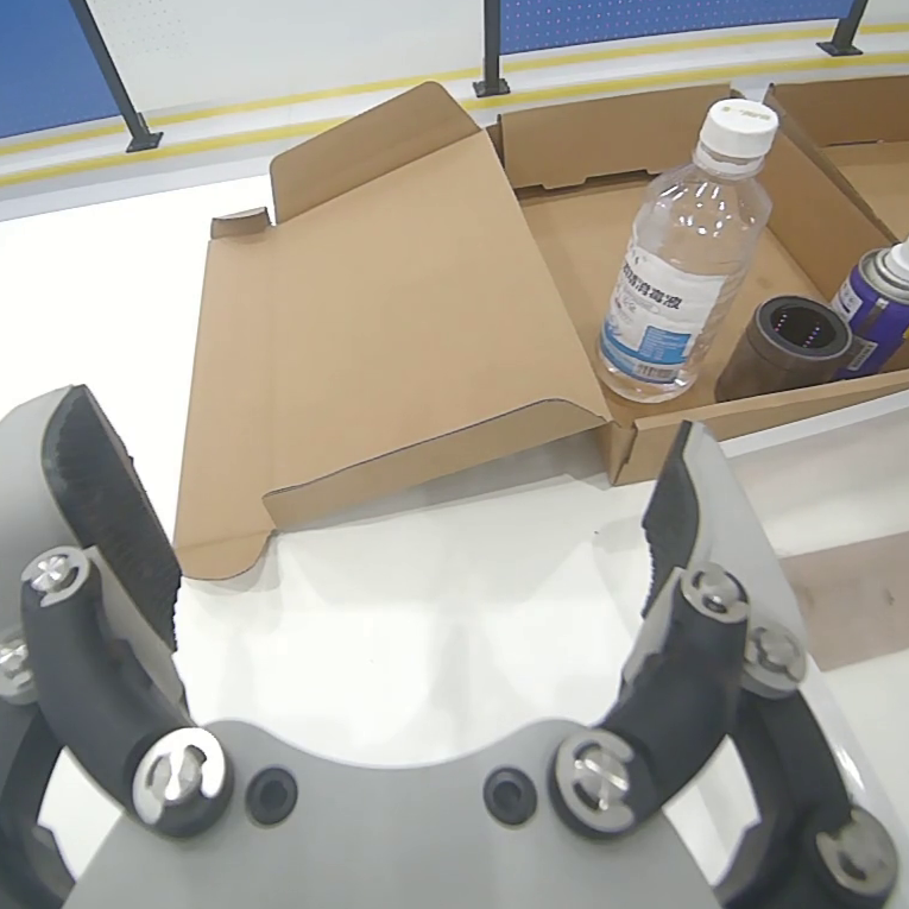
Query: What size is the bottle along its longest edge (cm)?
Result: I'd put the bottle at 18.2 cm.
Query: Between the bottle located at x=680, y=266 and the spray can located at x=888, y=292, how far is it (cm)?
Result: It's about 11.5 cm.
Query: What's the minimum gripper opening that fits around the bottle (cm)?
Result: That'd be about 6.2 cm.
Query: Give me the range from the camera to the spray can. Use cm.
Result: Estimated at 28.9 cm.
